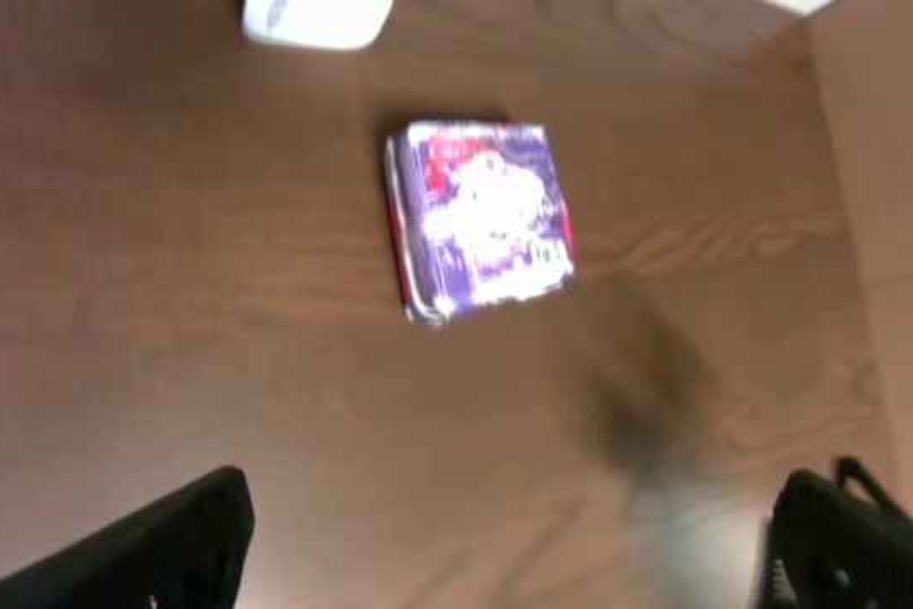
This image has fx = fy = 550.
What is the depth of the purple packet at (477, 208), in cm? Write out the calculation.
Real span ≈ 12.4 cm
Opposite edges: (464, 121), (493, 303)
Apparent span = √((493 − 464)² + (303 − 121)²) = 184 px
Distance = focal length × real span ÷ apparent span = 550 × 12.4 ÷ 184 = 37.1 cm
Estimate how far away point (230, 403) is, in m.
0.316
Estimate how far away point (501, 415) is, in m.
0.422
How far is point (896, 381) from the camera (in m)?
0.801
